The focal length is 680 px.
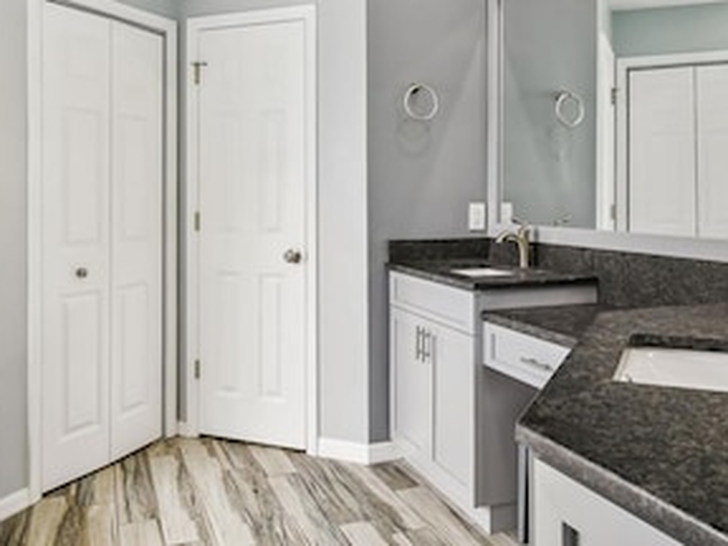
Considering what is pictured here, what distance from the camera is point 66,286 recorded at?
2845 mm

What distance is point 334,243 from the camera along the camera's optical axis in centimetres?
309

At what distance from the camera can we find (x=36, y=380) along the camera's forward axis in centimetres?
271

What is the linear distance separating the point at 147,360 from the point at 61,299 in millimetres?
594

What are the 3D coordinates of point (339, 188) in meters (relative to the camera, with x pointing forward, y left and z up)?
(3.05, 0.11, 0.40)

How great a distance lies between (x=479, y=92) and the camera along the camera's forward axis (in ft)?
10.1

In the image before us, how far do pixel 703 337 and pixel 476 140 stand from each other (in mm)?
1821

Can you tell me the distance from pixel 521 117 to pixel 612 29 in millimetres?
621

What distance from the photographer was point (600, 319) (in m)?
1.70

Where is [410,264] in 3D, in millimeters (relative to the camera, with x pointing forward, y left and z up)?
(3051, -209, 54)

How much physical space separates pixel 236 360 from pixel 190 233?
2.14 ft

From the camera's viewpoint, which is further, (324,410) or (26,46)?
(324,410)

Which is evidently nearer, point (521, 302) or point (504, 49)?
point (521, 302)

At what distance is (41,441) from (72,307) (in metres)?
0.53

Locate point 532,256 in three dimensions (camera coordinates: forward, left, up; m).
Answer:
(2.91, -0.72, 0.08)

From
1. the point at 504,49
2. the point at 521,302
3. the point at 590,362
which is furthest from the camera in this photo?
the point at 504,49

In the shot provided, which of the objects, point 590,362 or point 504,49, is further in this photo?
point 504,49

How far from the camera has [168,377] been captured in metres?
3.39

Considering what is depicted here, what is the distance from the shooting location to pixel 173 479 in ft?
9.78

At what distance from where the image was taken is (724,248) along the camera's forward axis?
2.02 m

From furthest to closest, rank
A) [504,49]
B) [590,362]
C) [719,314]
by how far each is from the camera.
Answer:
1. [504,49]
2. [719,314]
3. [590,362]

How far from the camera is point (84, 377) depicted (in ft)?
9.68

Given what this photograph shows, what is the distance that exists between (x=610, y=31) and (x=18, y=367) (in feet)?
8.30
